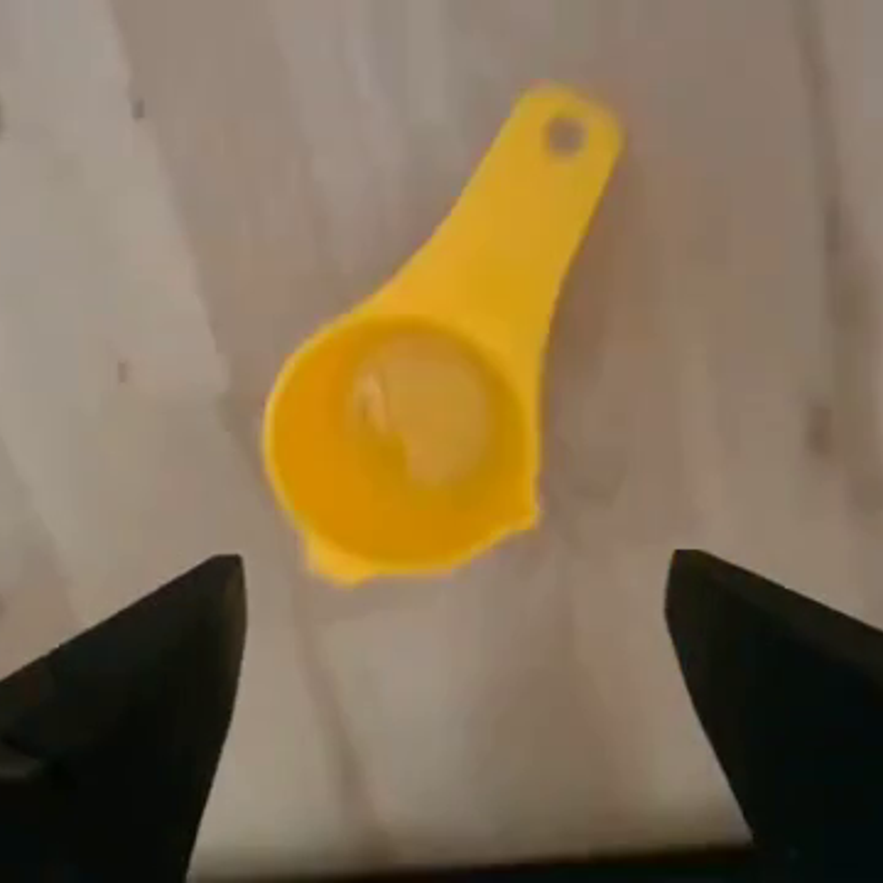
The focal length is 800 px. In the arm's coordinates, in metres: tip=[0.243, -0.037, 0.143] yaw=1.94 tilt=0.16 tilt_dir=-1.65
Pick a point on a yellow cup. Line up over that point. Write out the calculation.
Yellow cup: pixel (418, 430)
Where the gripper would land: (498, 398)
Error right in the image: about -0.025 m
Error up in the image: about -0.016 m
Image right, in the arm's axes = (cos(yaw), sin(yaw)) = (cos(1.94), sin(1.94)) = (-0.361, 0.933)
Image up, in the arm's axes = (-sin(yaw), cos(yaw)) = (-0.933, -0.361)
Move = error right * image right + error up * image up = -0.025 * (-0.361, 0.933) + (-0.016) * (-0.933, -0.361) = (0.024, -0.018) m
Target = tip + move = (0.243, -0.037) + (0.024, -0.018) = (0.267, -0.055) m
Length of the move = sqrt(0.024^2 + (-0.018)^2) = 0.030 m
Lined up to begin with (within 0.02 m)? 0.030 >= 0.02, so no
